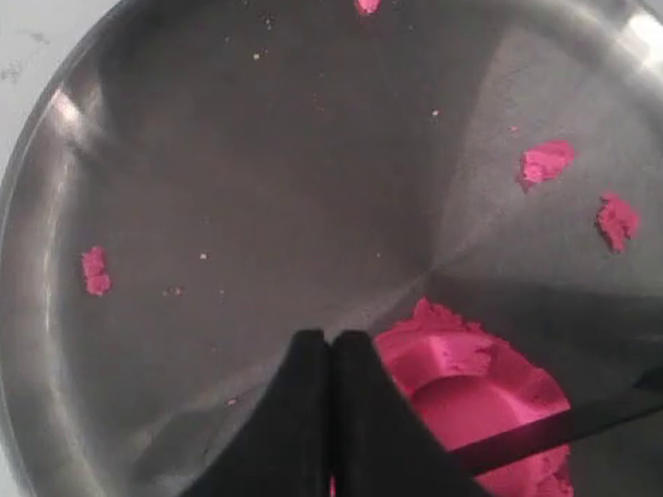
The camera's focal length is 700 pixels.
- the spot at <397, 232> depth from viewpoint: 23.3 cm
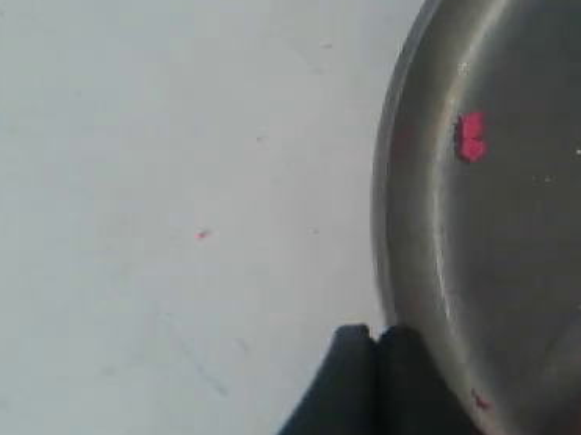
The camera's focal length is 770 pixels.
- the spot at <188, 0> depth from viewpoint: 23.4 cm
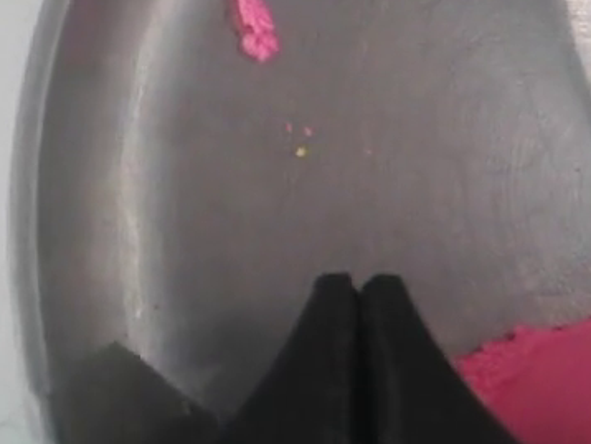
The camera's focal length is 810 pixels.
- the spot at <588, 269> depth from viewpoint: 17.1 cm
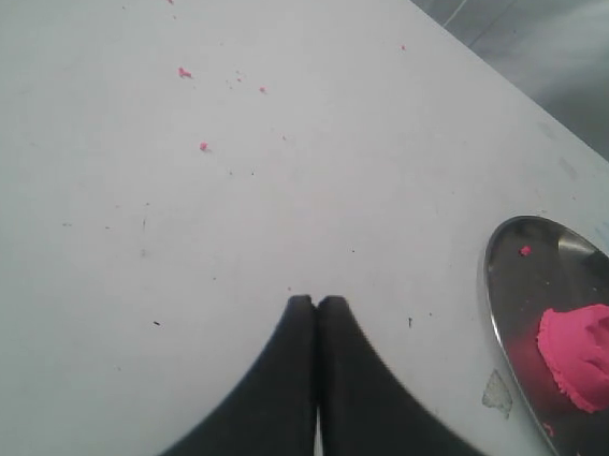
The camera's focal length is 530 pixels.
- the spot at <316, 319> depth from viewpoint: 10.4 cm
